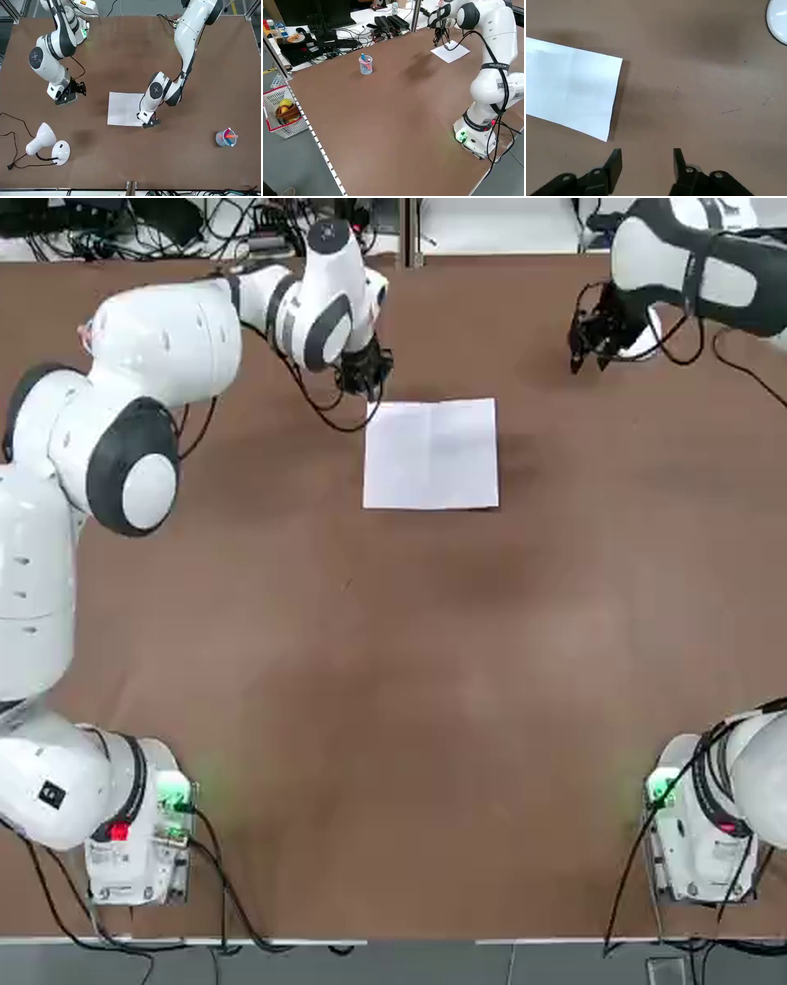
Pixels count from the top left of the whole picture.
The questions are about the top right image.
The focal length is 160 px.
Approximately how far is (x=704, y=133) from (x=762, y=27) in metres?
0.257

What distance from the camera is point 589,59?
0.398 metres

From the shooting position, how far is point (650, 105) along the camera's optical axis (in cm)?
38.3

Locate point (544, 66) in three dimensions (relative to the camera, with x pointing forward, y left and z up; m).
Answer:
(0.422, 0.304, 0.087)

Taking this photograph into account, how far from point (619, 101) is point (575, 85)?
5.02 inches

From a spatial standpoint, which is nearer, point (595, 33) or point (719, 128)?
point (719, 128)

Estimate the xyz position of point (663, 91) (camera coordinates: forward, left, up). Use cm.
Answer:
(37.4, -1.7, 1.7)

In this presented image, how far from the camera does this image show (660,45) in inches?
14.43

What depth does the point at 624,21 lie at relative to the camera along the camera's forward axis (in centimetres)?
37.6

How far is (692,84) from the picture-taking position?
36.1 centimetres

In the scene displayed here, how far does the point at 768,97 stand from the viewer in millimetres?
336

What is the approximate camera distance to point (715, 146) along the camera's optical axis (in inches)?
14.33

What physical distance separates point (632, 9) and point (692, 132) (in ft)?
1.055

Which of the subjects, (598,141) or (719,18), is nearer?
(719,18)

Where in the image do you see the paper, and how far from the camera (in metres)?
(571, 92), 0.415 metres

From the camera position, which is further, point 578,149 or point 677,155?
point 578,149

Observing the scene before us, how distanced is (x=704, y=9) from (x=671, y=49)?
0.111 m

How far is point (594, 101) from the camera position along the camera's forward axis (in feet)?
1.331
